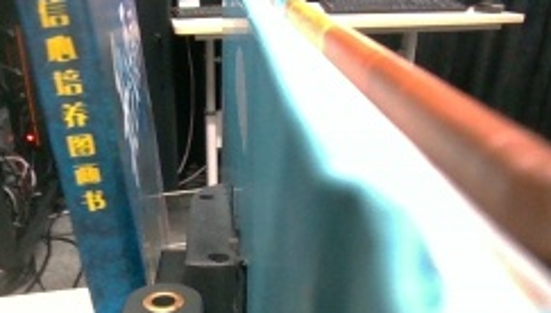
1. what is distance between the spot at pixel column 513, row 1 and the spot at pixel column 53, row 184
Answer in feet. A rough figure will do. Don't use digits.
seven feet
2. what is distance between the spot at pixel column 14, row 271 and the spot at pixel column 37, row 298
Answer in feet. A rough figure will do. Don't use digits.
four feet
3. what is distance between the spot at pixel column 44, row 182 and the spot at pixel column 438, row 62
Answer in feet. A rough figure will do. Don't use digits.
six feet
